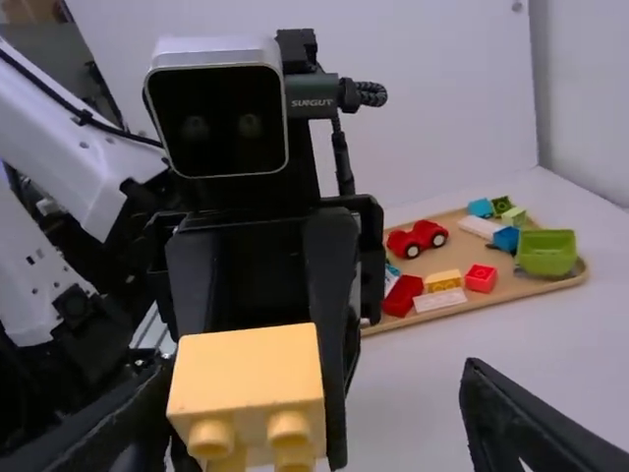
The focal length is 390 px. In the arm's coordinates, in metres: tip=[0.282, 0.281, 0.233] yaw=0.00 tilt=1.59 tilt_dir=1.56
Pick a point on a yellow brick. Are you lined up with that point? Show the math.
Yellow brick: pixel (247, 369)
Going straight down, the gripper lands at: (318, 381)
Offset right in the picture ≈ -0.012 m
Offset up in the picture ≈ -0.008 m (measured parallel to the ground, though from here the point appears above the landing spot)
Picture right, in the arm's axes = (cos(yaw), sin(yaw)) = (cos(0.00), sin(0.00)) = (1.000, 0.000)
Picture up, in the arm's axes = (-sin(yaw), cos(yaw)) = (0.000, 1.000)
Move = offset right × picture right + offset up × picture up = -0.012 × (1.000, 0.000) + (-0.008) × (0.000, 1.000) = (-0.012, -0.008) m
New position = tip + move = (0.282, 0.281) + (-0.012, -0.008) = (0.270, 0.273) m
Distance to move = √((-0.012)² + (-0.008)²) = 0.014 m
Lined up (within 0.02 m)? 0.014 < 0.02, so yes
